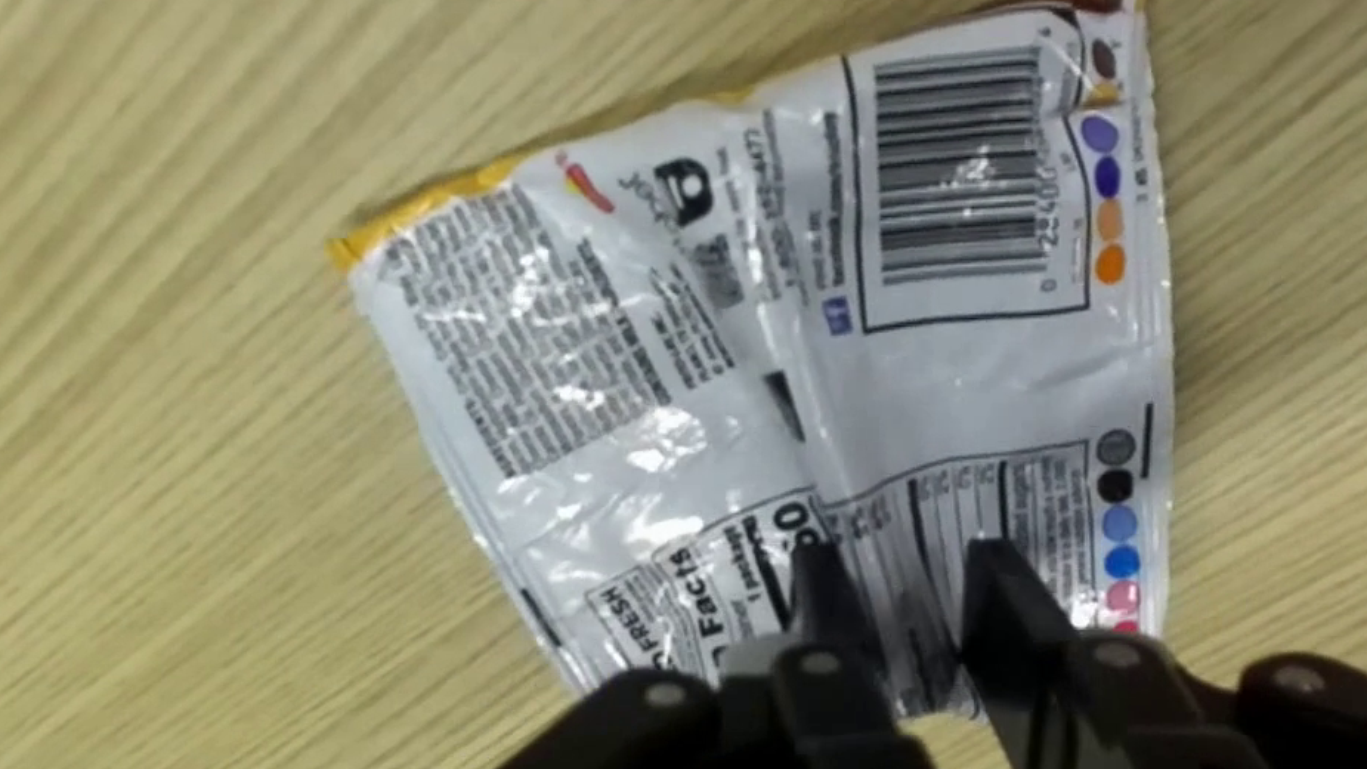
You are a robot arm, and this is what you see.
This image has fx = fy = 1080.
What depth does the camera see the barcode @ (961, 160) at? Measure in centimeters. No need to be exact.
16
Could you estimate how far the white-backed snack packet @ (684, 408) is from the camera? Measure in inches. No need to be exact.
7
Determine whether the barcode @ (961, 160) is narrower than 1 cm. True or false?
false
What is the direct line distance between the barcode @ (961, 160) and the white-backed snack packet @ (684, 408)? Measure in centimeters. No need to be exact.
6
